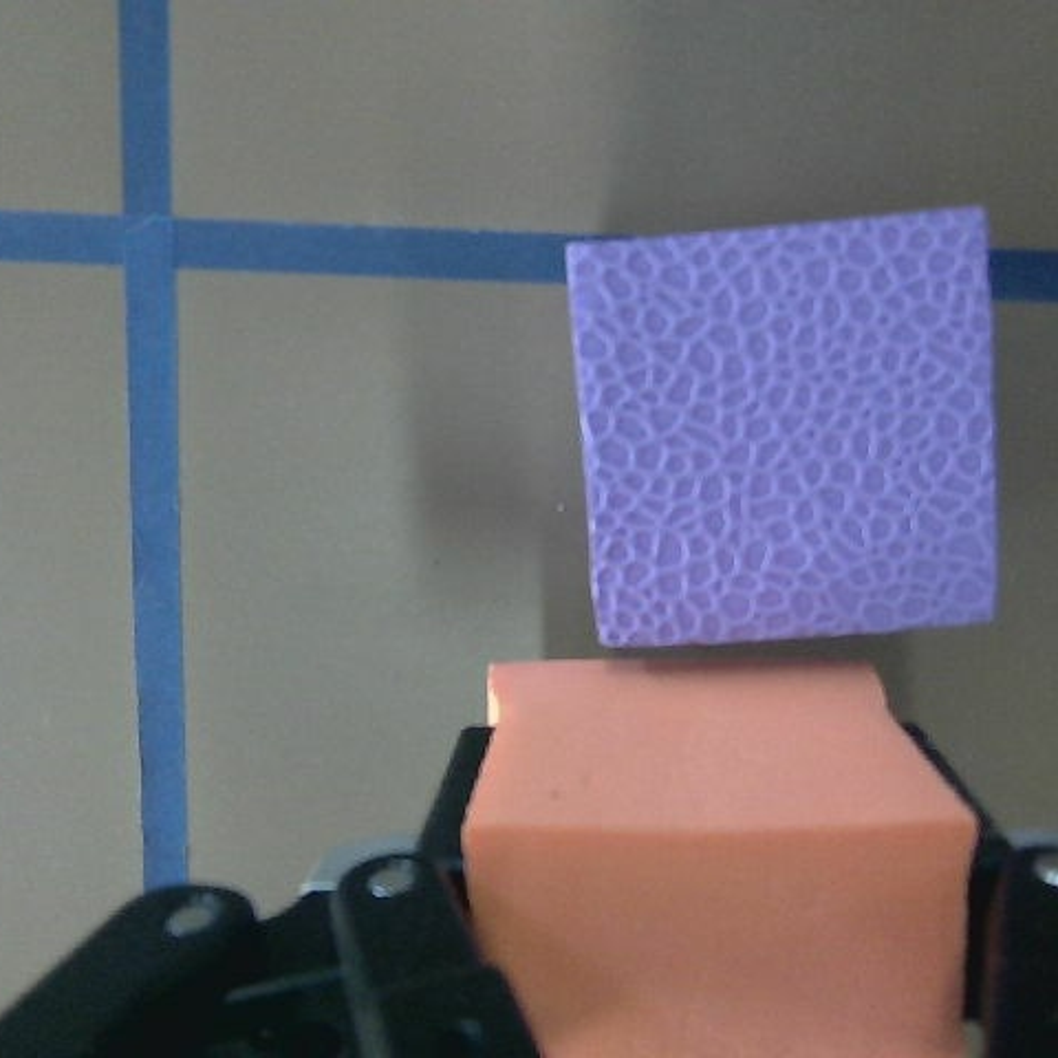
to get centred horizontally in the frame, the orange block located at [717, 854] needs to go left.
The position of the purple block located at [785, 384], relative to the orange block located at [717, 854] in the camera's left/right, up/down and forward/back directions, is 0.012 m to the right, 0.056 m up and 0.031 m forward.
